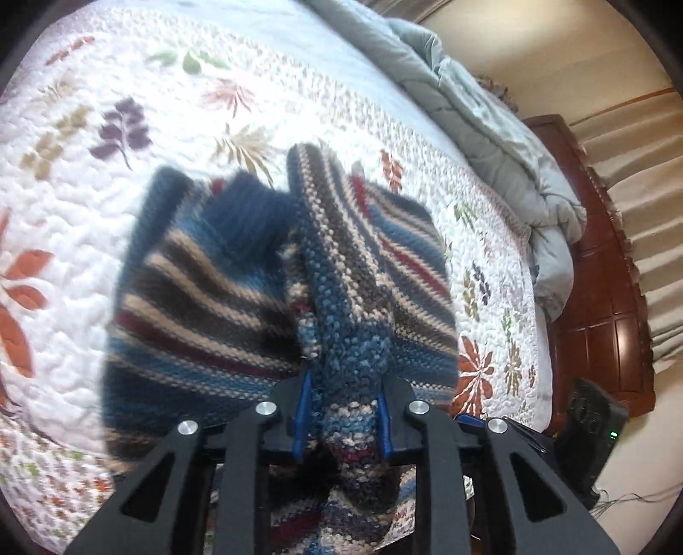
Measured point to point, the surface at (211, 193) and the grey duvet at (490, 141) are 82 cm apart.
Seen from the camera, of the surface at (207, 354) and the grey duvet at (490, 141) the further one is the grey duvet at (490, 141).
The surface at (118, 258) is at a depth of 14 cm.
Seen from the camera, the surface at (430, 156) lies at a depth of 53 cm.
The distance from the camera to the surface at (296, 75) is 34 cm.
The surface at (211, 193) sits 18 cm from the camera.
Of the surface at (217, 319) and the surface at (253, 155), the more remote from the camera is the surface at (253, 155).
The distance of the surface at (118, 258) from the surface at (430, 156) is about 60 cm.
